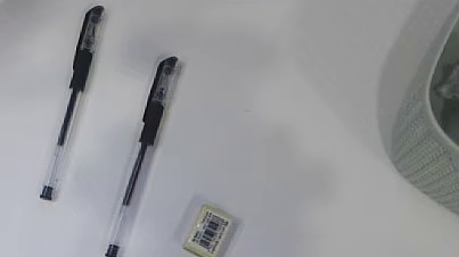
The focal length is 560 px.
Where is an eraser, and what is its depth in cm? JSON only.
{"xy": [210, 232], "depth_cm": 36.0}
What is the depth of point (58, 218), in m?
0.378
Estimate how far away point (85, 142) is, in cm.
39.3
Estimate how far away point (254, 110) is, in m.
0.393
